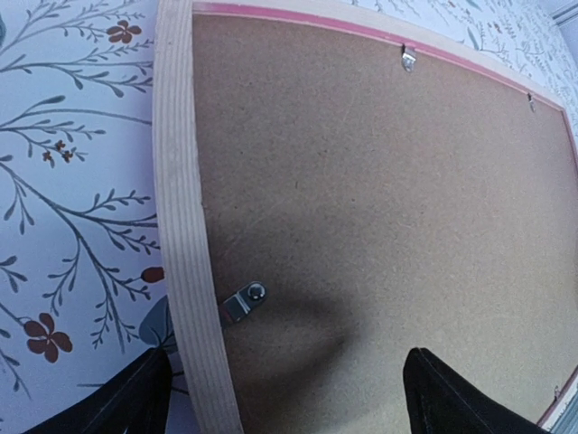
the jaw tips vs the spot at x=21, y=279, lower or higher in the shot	lower
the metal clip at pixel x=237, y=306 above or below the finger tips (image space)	above
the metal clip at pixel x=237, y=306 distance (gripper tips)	28 millimeters
